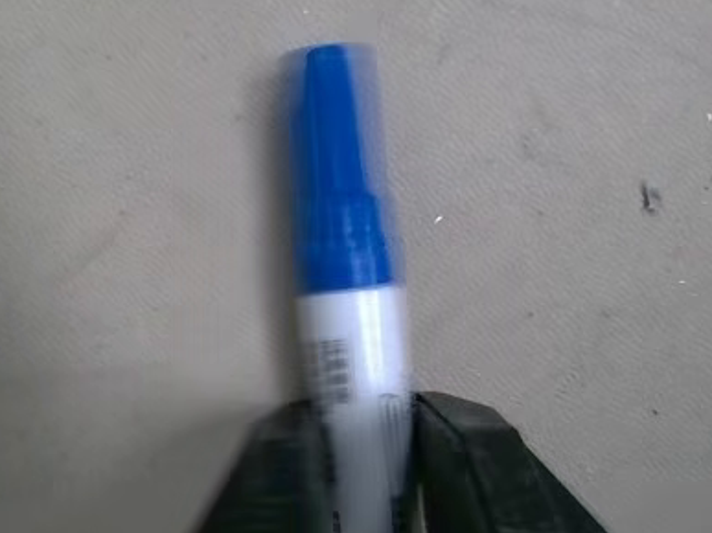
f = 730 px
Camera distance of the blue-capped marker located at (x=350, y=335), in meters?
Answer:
0.096 m
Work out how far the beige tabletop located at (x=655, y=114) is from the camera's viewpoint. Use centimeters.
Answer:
11.9 cm
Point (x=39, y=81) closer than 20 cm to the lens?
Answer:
yes
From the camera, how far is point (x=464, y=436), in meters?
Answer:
0.084 m
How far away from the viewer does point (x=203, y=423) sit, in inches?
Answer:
4.3 in
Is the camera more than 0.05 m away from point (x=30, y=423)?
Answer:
yes
